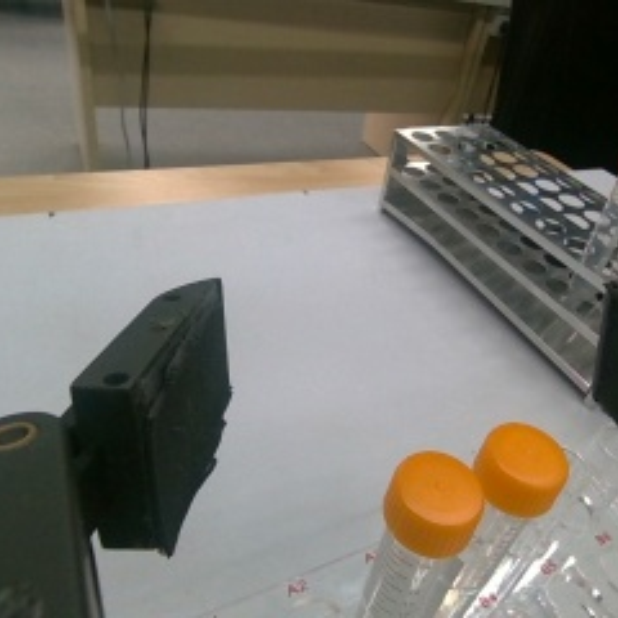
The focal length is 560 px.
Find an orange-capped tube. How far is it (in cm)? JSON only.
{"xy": [433, 505], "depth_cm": 11.9}
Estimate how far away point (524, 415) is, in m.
0.319
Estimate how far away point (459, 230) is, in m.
0.399
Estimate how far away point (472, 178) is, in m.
0.395
